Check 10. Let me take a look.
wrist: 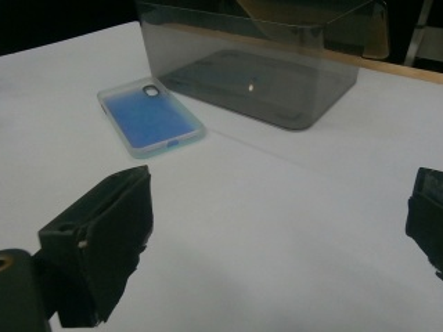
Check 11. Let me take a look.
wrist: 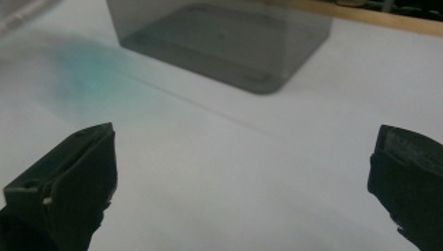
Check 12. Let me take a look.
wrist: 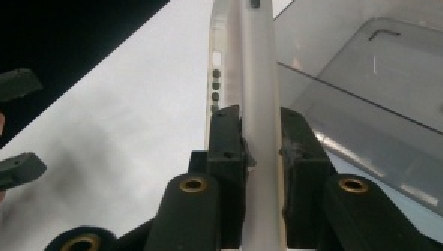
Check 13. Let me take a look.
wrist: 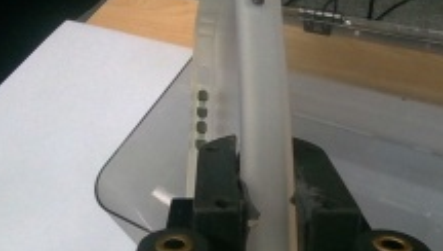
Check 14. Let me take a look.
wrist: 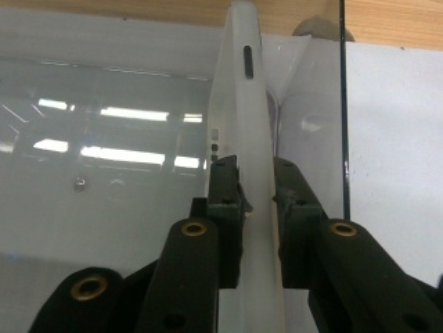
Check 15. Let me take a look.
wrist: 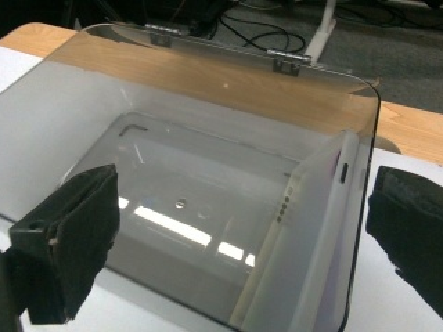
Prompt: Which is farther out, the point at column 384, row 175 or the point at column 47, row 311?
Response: point at column 384, row 175

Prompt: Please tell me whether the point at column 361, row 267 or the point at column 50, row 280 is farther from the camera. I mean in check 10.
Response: point at column 361, row 267

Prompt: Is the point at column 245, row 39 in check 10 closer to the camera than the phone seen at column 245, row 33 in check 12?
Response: No.

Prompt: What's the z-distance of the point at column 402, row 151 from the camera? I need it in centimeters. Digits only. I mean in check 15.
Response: 31.6

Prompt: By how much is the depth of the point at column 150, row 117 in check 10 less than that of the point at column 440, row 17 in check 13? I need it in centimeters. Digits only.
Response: 98.0

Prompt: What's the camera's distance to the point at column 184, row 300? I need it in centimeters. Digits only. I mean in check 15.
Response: 20.9

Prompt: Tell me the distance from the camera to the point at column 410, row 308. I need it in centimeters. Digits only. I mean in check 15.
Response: 20.6

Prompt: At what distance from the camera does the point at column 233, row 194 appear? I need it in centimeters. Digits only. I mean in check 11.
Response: 20.3

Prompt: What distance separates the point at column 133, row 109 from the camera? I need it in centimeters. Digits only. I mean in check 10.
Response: 34.6

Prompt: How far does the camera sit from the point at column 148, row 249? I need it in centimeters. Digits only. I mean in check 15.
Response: 23.1

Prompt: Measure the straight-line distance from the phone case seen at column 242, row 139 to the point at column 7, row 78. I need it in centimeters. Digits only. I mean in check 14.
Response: 18.7

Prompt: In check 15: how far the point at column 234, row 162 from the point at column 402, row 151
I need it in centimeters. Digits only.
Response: 17.9

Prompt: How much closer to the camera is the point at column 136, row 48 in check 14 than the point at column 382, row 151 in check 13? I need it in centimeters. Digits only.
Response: 12.2

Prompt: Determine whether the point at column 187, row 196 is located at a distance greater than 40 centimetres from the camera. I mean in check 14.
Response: No.

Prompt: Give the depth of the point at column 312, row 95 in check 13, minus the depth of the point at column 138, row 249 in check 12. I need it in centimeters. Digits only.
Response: 31.3

